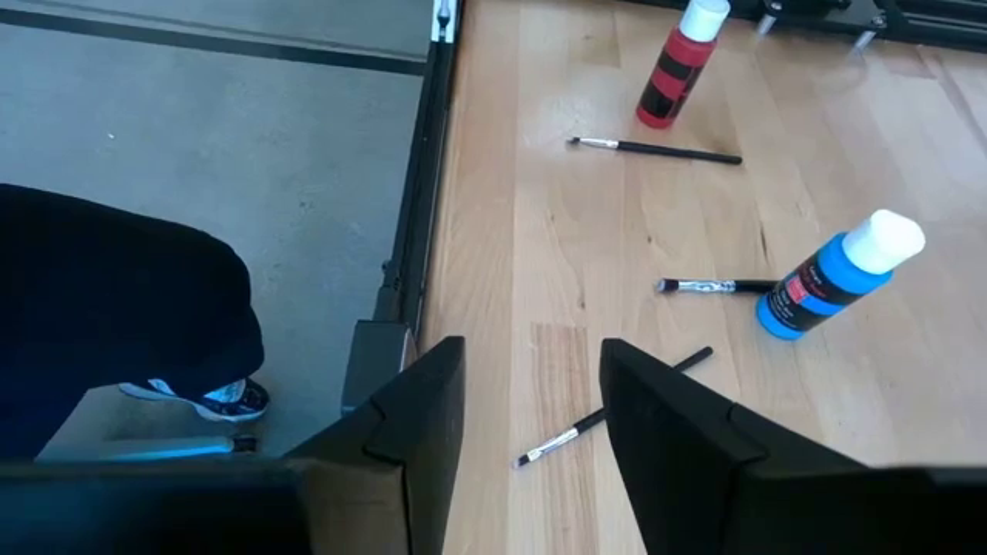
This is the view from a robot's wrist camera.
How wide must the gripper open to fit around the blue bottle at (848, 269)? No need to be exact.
3 centimeters
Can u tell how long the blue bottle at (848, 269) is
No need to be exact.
10 centimeters
